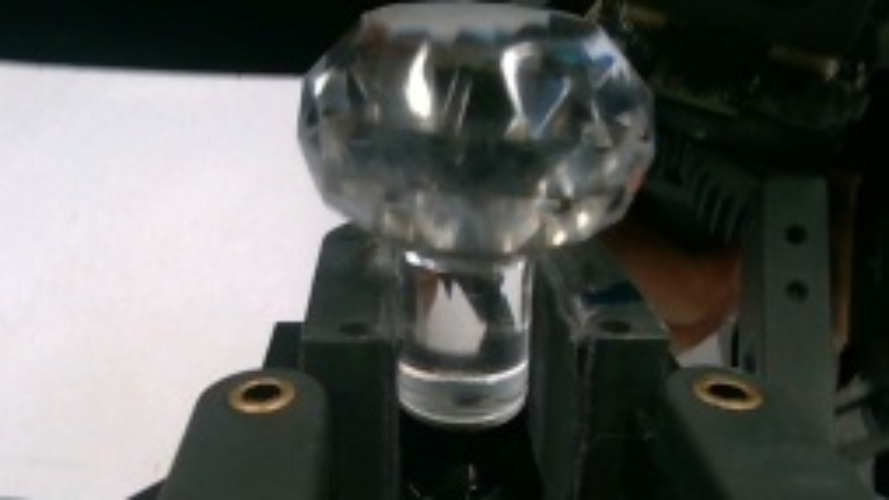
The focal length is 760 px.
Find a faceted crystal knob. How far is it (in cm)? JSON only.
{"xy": [477, 110], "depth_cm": 7.6}
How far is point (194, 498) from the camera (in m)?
0.06
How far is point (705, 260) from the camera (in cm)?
16.9
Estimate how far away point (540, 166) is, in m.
0.08
